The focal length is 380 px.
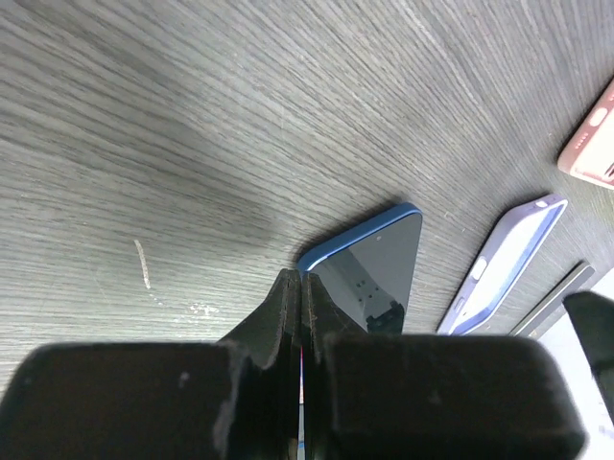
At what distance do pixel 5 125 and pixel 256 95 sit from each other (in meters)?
0.064

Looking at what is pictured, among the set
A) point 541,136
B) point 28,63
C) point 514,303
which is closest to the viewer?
point 28,63

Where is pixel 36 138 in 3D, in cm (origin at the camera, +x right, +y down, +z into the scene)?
(-6.7, -2.3, 9.2)

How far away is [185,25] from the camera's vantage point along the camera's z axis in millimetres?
94

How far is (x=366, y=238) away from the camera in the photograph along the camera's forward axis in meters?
0.176

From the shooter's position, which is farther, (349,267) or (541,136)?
(541,136)

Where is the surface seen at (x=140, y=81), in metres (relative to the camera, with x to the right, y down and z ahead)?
(-0.043, -0.039, 0.096)

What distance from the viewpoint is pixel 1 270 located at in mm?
107

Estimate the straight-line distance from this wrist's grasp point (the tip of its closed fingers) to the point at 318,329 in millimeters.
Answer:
64

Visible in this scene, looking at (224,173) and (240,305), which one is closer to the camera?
(224,173)

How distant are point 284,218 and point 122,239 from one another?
61mm

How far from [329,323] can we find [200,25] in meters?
0.082

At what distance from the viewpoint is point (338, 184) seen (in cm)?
15.9

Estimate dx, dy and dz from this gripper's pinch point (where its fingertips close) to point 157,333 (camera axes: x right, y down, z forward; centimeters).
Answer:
(-5.9, 2.4, 0.7)

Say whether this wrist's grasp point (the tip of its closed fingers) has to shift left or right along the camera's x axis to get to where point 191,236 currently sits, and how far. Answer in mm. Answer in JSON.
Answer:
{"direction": "left", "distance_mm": 38}

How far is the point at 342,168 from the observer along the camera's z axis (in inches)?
6.05

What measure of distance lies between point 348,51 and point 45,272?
11.8 centimetres

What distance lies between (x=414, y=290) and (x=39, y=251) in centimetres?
22.1

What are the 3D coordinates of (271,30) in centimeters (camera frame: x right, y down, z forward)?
(-1.0, -5.7, 10.5)

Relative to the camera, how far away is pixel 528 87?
0.618ft

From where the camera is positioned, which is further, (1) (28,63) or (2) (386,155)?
(2) (386,155)

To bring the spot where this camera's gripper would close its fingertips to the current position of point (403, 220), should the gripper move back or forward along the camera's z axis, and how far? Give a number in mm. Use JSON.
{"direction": "forward", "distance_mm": 35}

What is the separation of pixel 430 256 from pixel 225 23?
0.628 ft

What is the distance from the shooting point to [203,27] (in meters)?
0.096

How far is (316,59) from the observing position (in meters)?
0.118

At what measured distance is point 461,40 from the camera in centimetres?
14.5

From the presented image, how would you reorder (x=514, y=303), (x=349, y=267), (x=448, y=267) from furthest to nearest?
(x=514, y=303)
(x=448, y=267)
(x=349, y=267)
